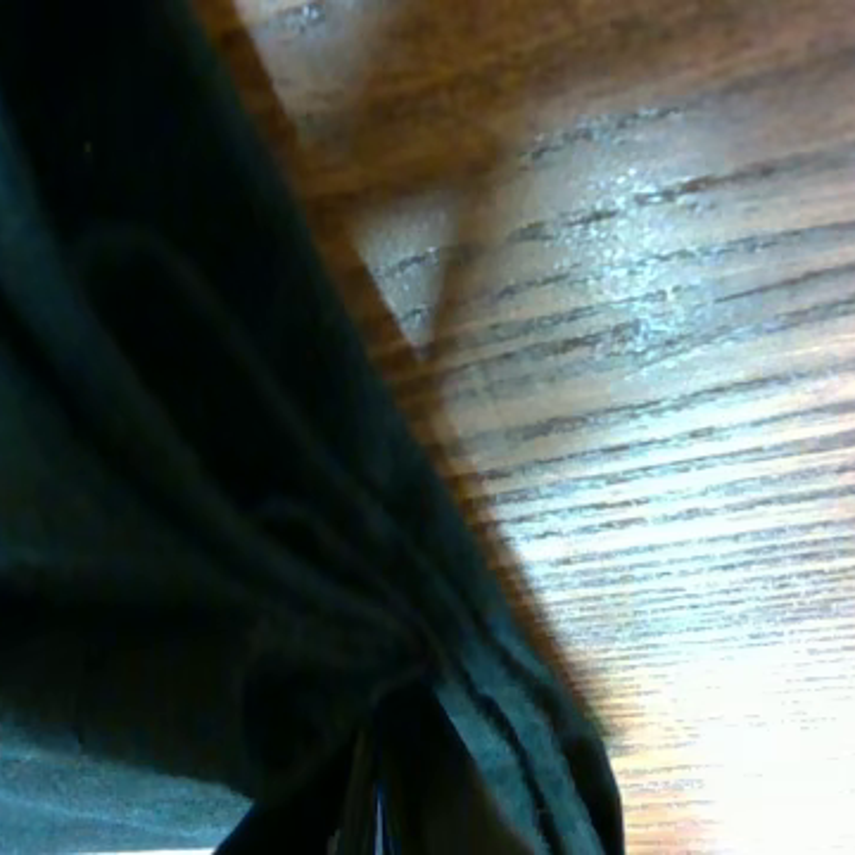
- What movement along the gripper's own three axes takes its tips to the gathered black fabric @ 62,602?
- 0.036 m left / 0.016 m up / 0.001 m back
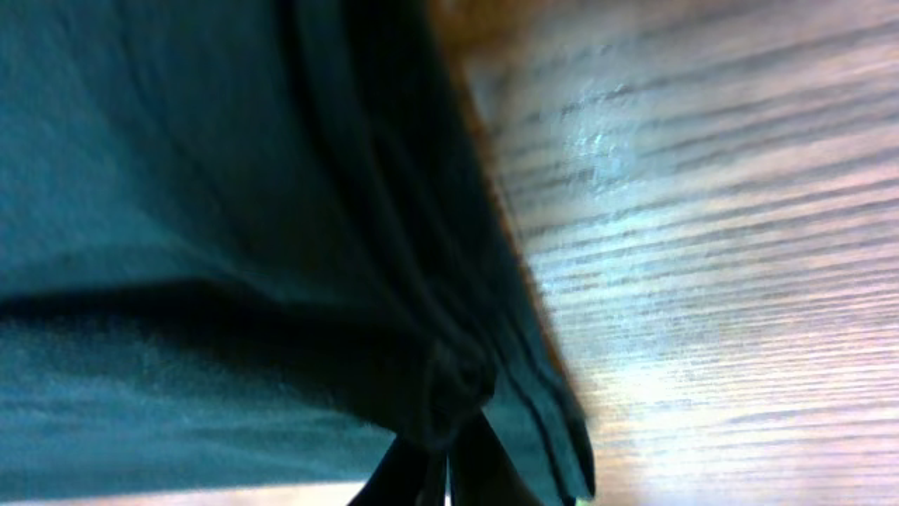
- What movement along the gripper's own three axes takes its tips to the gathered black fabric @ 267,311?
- 0.036 m left / 0.022 m up / 0.007 m forward
